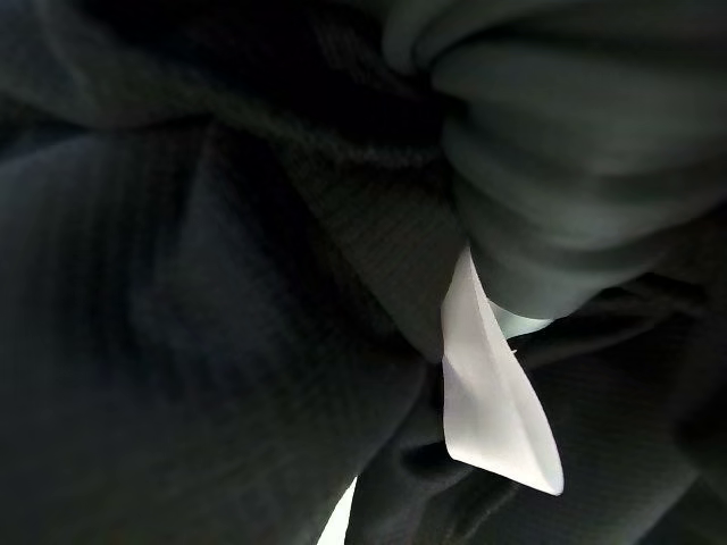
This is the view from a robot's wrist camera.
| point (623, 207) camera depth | 7.1 cm |
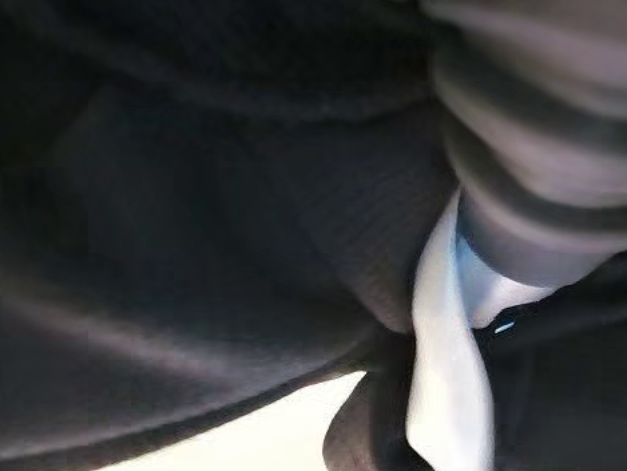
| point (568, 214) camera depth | 6.1 cm |
